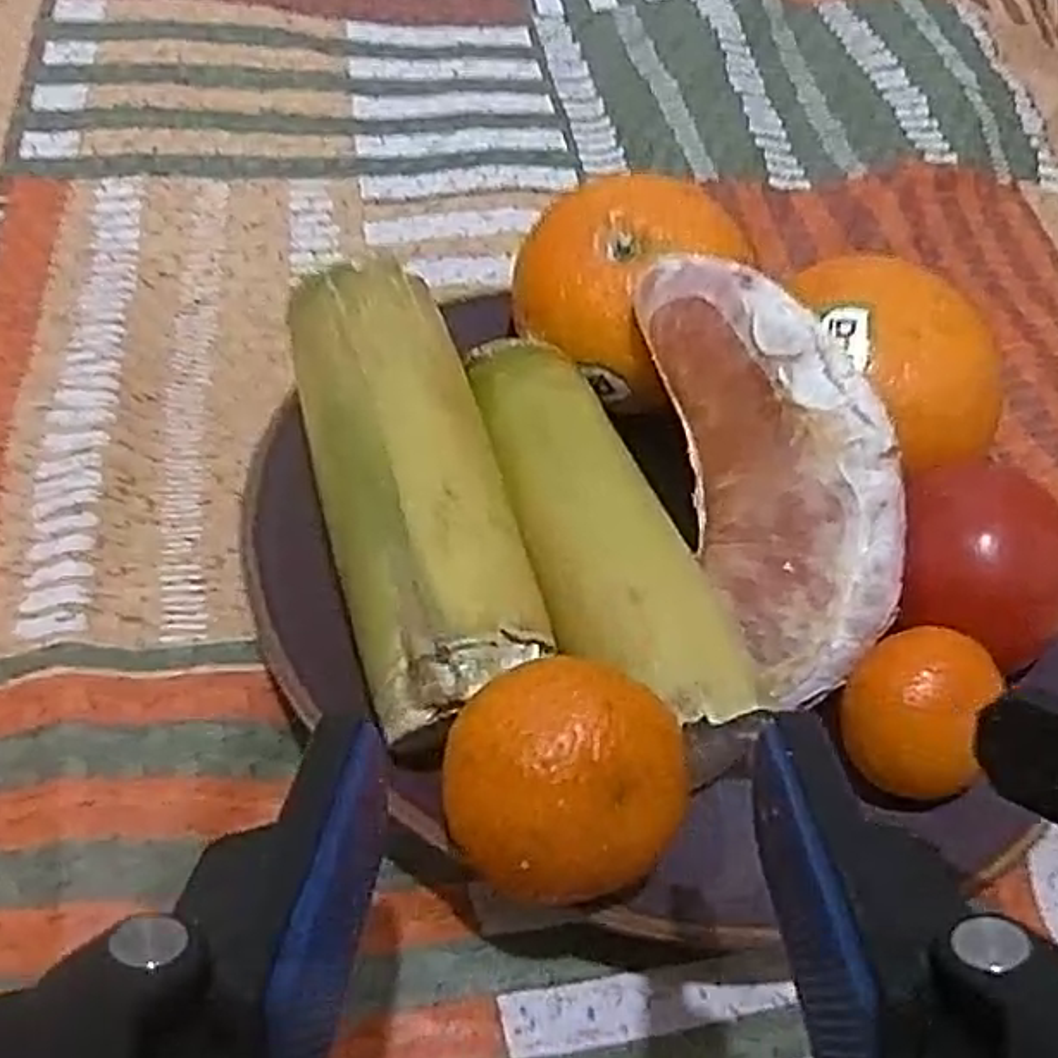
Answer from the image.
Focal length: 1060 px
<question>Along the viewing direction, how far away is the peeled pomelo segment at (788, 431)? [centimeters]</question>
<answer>Approximately 21.6 centimeters.</answer>
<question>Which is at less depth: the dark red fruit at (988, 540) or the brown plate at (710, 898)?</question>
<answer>The brown plate is closer to the camera.</answer>
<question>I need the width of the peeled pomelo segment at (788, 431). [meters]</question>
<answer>My estimate is 0.044 meters.</answer>
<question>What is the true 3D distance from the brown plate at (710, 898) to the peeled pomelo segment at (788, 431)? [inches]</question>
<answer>Roughly 3.8 inches in a straight line.</answer>
